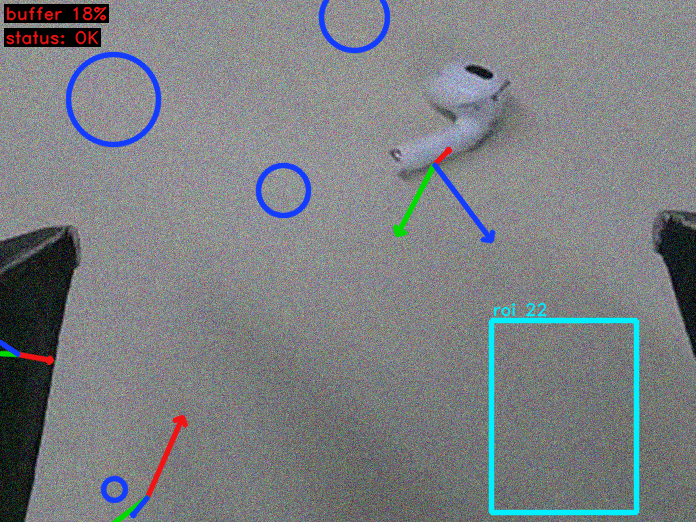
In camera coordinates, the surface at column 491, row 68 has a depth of 18 centimeters.
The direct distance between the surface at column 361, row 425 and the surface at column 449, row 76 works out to 8 centimeters.
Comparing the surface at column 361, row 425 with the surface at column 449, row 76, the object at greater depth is the surface at column 449, row 76.
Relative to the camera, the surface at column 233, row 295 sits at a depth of 16 centimeters.
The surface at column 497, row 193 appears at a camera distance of 18 centimeters.
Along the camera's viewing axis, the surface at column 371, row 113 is 18 centimeters out.
